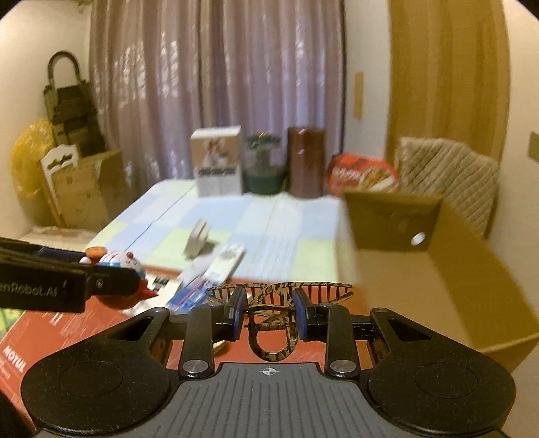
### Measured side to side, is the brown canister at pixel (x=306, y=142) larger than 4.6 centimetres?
Yes.

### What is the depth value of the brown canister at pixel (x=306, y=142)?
It's about 62.4 centimetres away.

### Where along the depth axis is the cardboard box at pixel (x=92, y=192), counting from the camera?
The depth is 105.3 centimetres.

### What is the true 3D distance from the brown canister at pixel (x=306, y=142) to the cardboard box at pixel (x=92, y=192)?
Around 108.1 centimetres, point to point.

